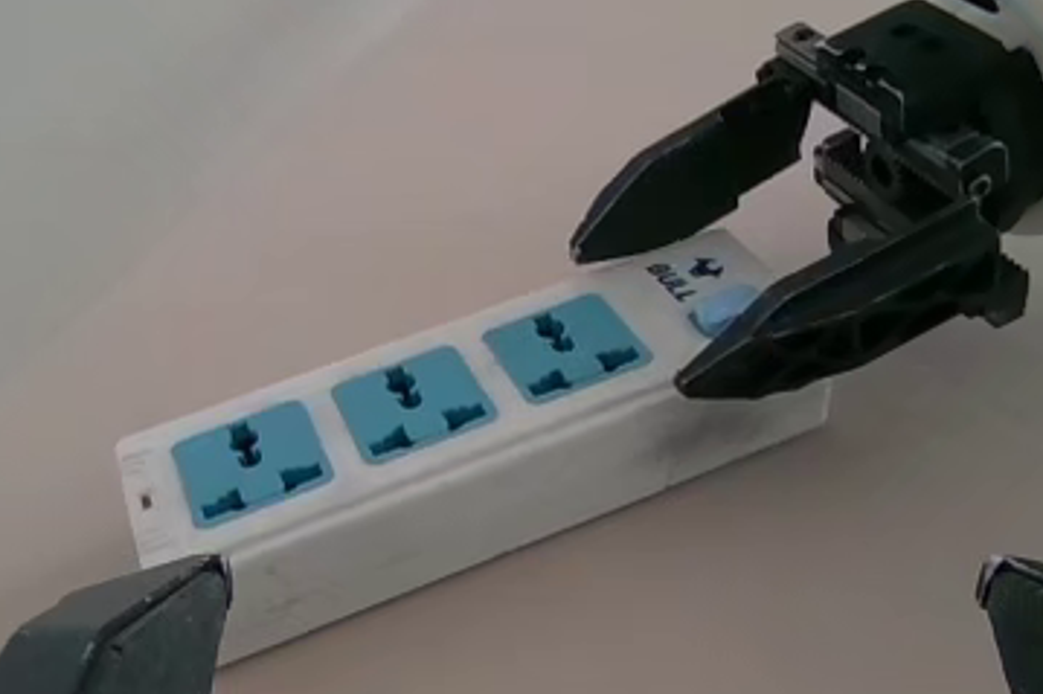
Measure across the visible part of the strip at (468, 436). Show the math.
Actual size ~ 5.9 cm
Opposite edges: (427, 329), (512, 548)
Apparent size = sqrt((512 - 427)**2 + (548 - 329)**2) = 235 px
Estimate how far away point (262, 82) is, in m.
0.49
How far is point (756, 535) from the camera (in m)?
0.27
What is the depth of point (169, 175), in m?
0.44
